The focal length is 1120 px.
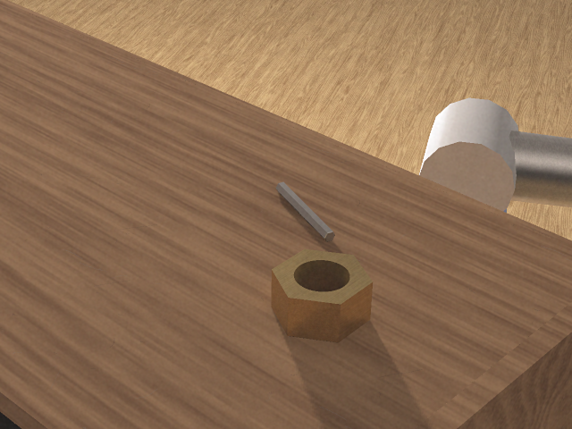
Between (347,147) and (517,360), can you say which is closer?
(517,360)

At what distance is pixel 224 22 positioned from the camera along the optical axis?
414.2 cm

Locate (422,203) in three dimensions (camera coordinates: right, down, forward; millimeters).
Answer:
(59, -5, 483)

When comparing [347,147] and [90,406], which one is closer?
[90,406]

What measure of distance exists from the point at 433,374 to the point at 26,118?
26.1 cm

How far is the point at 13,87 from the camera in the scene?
57.6 centimetres

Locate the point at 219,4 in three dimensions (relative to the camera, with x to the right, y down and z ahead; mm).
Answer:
(-256, -809, 4307)

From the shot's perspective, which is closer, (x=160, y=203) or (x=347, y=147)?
(x=160, y=203)

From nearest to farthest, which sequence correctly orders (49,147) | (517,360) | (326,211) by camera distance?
(517,360) → (326,211) → (49,147)

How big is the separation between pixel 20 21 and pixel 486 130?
398mm

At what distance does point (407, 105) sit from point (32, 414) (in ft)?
10.705

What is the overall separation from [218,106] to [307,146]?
0.196 ft

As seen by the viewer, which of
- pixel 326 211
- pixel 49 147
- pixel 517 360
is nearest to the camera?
pixel 517 360

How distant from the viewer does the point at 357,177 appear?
0.501 m

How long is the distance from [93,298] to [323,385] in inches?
3.84

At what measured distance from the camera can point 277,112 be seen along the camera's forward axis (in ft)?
11.500

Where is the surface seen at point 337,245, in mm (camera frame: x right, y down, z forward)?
(21, 12, 453)

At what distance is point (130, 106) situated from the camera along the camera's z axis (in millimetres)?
559

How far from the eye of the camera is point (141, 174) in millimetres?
500

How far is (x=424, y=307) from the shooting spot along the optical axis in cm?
41.7

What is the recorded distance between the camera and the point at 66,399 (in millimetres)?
369

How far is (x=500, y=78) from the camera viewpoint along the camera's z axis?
375.6cm

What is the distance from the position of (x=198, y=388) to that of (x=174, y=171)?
0.151m
